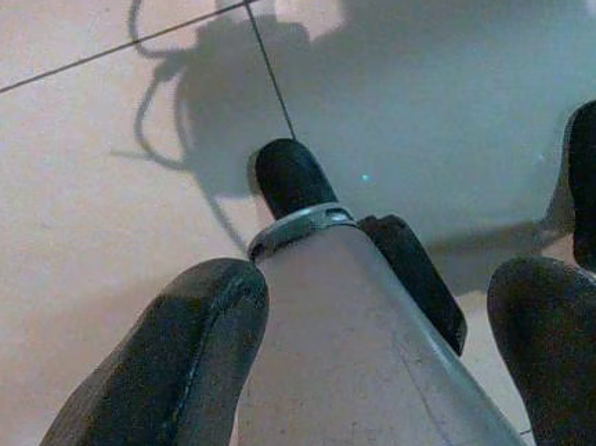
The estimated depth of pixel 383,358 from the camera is fifteen centimetres.
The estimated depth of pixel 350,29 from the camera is fifty-eight centimetres.
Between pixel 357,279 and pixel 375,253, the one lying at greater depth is pixel 375,253.
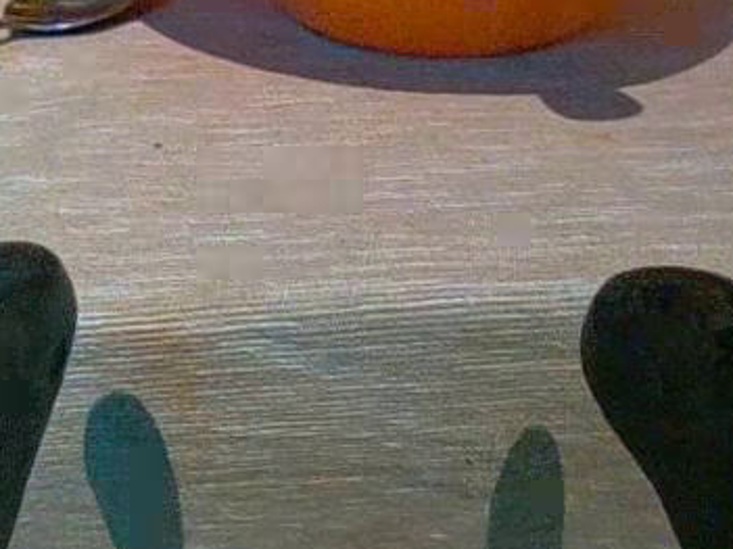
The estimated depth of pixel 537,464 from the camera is seventeen centimetres.
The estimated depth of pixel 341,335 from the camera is fifteen centimetres.
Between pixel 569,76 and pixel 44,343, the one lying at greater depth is pixel 569,76.
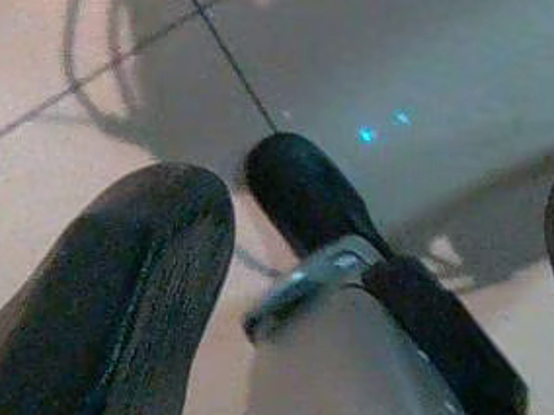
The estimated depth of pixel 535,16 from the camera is sixty centimetres.
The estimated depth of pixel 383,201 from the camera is sixty-four centimetres.
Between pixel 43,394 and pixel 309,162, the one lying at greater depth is pixel 309,162.
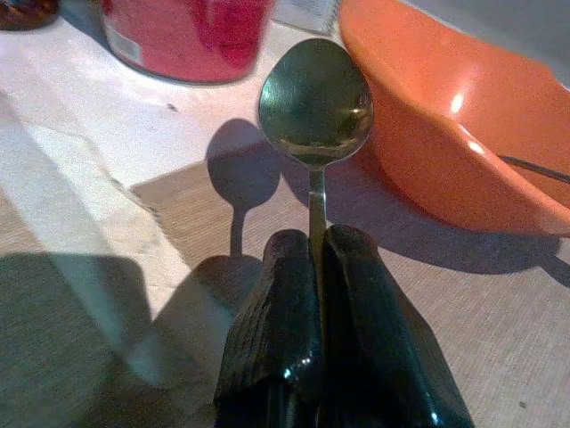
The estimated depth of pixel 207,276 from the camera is thirteen centimetres.
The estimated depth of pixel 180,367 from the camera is eleven centimetres.
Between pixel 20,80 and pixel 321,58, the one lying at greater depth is pixel 20,80.
